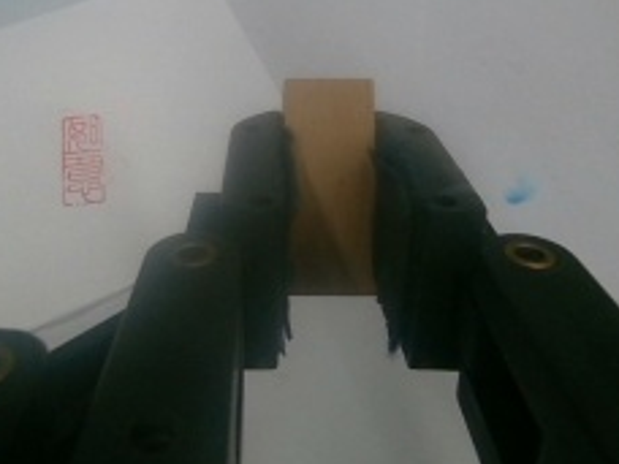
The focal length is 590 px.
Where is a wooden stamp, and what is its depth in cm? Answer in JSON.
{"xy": [329, 183], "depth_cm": 10.2}
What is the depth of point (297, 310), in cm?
18.1
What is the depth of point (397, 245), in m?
0.086
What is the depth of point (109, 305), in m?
0.176
